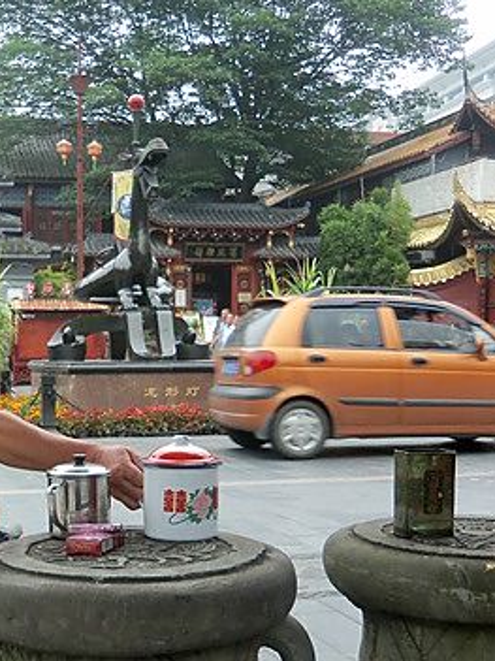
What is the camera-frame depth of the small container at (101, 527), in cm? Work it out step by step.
Opposite edges: (70, 525), (124, 541)
Actual size across the view ≈ 8.2 cm
Apparent size = √((124 - 70)² + (541 - 525)²) = 56 px
Focal length ≈ 980 px
Depth = focal length × actual size / apparent size = 980 × 8.2 / 56 = 143.5 cm
